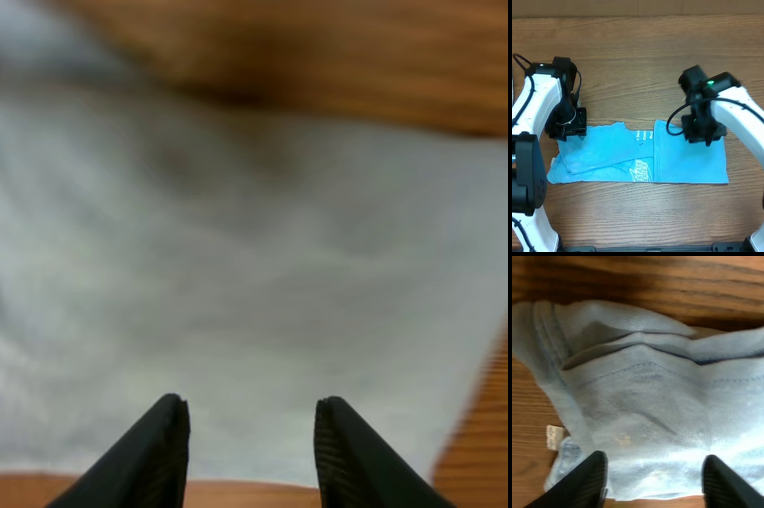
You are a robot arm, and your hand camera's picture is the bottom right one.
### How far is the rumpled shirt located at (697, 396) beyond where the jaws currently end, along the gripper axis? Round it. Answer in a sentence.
Ignoring sideways offset, the rumpled shirt located at (697, 396) is ahead of the fingertips along the gripper's pointing direction by 4 cm.

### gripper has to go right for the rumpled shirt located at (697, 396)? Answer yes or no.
Yes.

